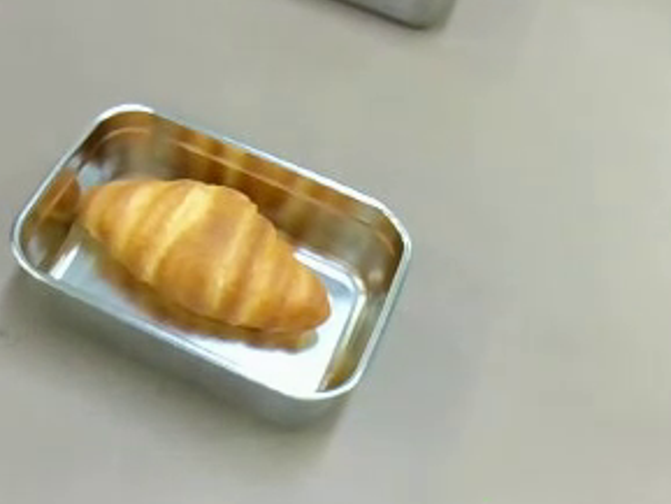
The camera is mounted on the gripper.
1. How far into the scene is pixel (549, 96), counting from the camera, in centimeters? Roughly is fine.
63 centimeters from the camera.
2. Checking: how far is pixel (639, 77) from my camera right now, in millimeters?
Maybe 683 millimeters.
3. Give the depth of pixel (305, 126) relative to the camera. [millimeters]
The camera is 548 millimeters from pixel (305, 126).
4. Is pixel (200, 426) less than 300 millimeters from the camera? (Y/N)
N
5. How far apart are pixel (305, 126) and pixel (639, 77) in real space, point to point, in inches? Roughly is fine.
Roughly 13 inches.
